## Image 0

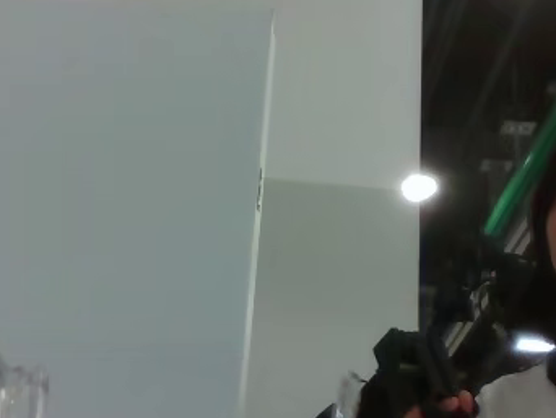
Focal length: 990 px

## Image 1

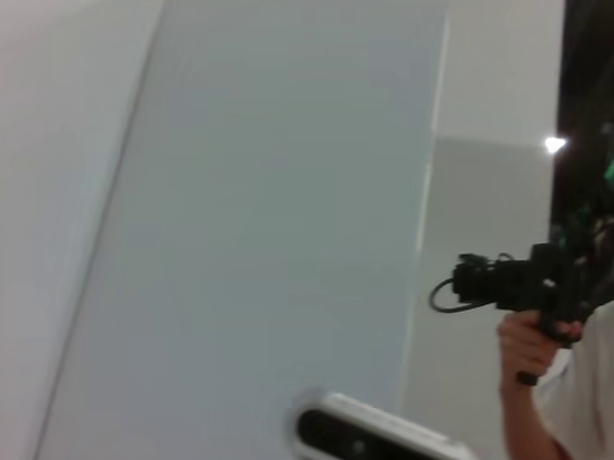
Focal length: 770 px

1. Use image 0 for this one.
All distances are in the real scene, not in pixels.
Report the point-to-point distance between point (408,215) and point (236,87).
1.11 meters.
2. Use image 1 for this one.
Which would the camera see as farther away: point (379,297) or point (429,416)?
Point (429,416).
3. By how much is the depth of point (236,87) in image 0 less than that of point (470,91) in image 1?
1.09 meters.
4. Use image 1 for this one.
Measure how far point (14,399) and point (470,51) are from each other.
1.70 meters.
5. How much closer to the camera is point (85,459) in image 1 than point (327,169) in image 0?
1.27 meters.
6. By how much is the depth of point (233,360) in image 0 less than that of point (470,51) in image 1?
1.27 meters.
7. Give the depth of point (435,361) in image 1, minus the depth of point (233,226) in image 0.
0.90 meters.
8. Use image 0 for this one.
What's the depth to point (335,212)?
2.06 meters.
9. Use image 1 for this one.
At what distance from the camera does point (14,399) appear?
0.78 meters.
